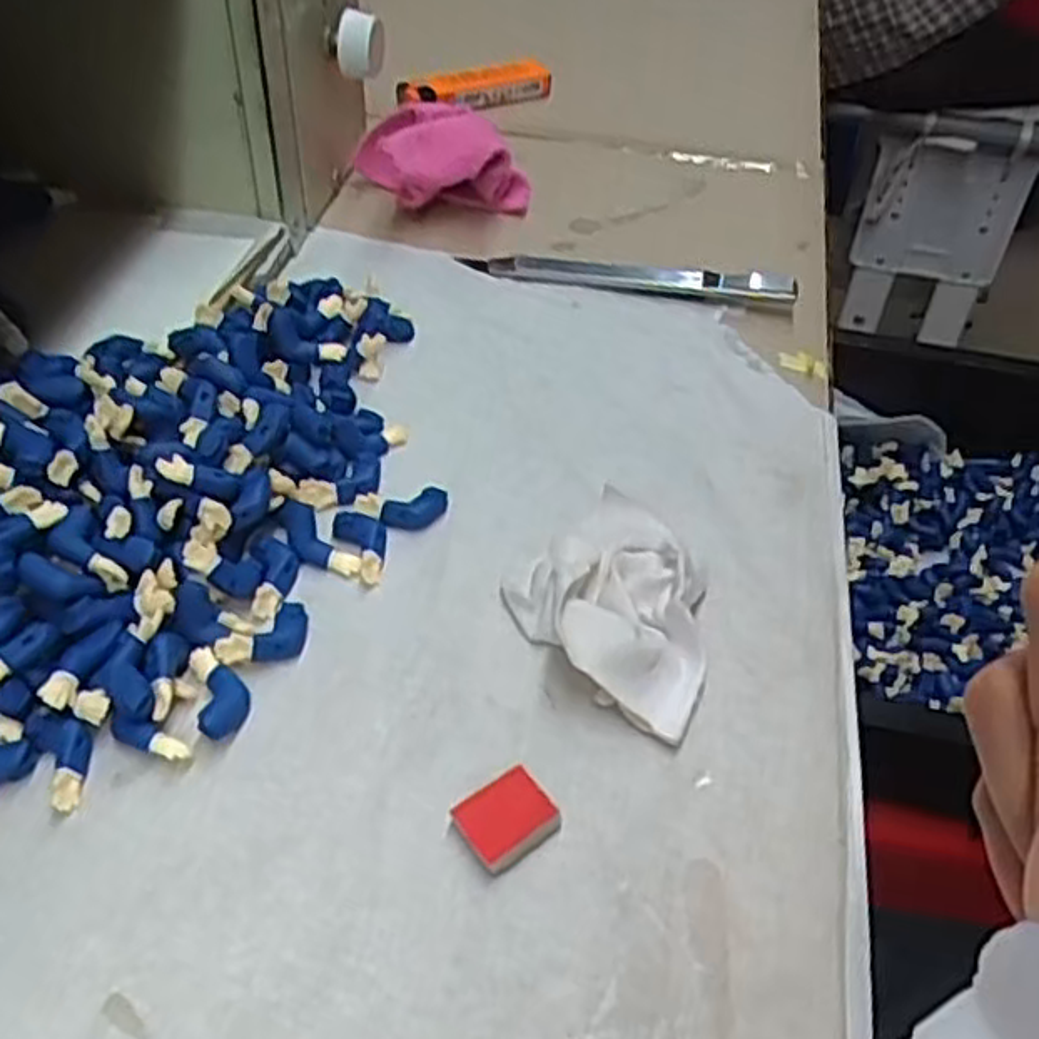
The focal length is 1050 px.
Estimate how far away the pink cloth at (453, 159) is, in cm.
45.6
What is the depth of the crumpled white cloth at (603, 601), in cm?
30.1
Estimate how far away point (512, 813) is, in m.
0.253
